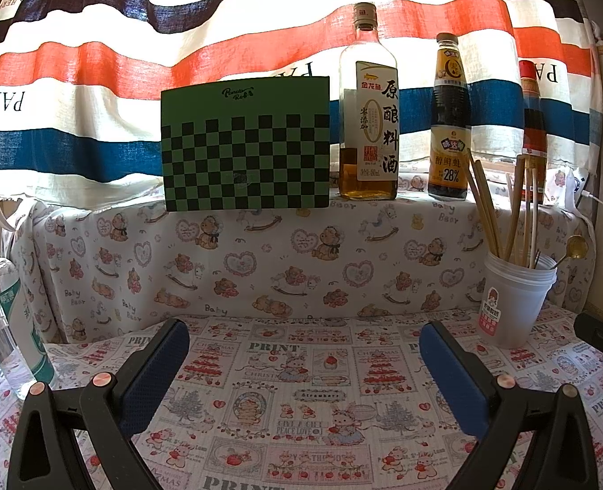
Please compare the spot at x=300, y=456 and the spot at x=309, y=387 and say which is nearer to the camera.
The spot at x=300, y=456.
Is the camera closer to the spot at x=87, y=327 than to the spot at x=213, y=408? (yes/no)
No.
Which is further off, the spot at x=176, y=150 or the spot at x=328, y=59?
The spot at x=328, y=59.
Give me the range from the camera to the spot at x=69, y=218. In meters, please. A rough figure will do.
Around 0.29 meters.
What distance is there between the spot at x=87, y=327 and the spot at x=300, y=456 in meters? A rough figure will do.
Around 0.38 meters.
